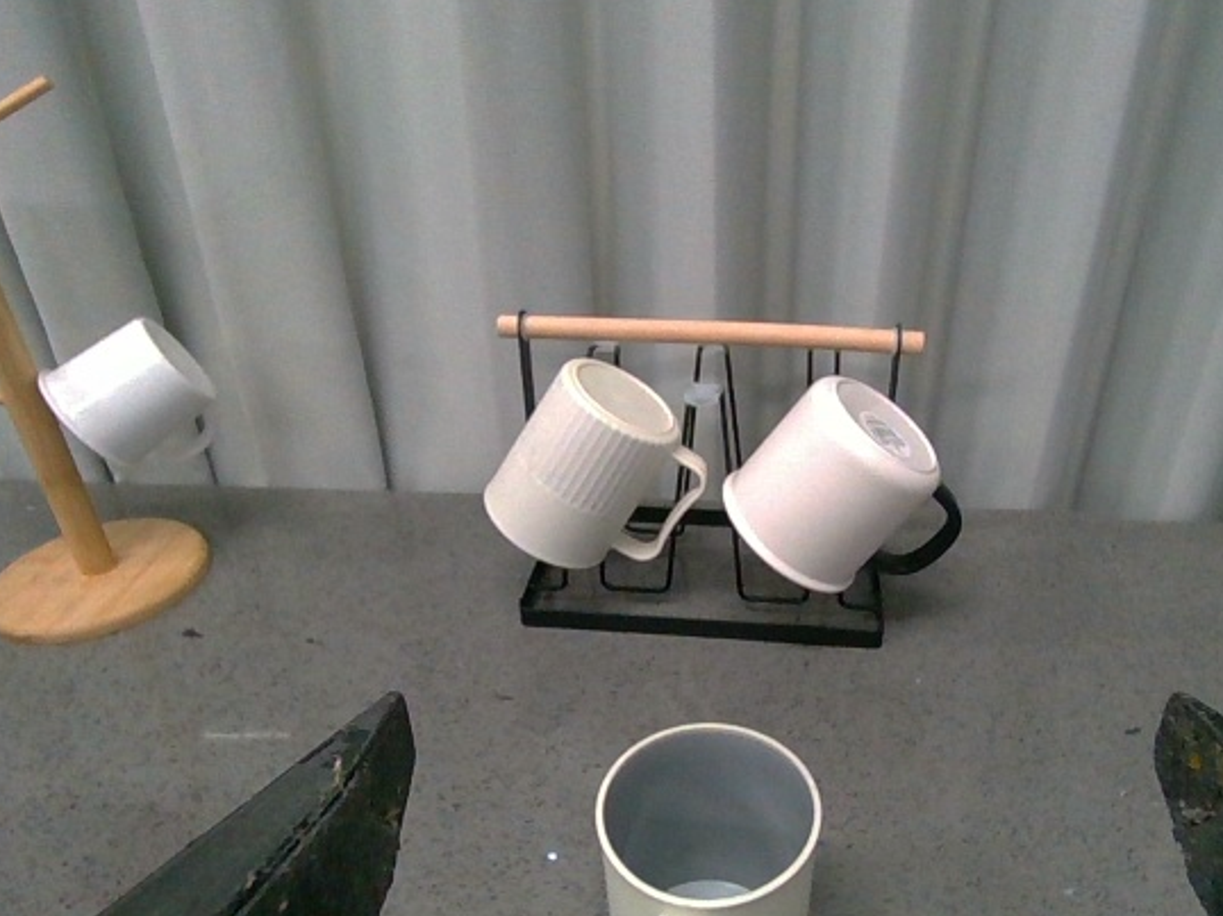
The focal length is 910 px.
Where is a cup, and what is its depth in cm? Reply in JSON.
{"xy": [708, 814], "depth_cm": 38.6}
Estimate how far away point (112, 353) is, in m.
0.53
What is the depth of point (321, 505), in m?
0.70
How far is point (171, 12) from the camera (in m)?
0.53
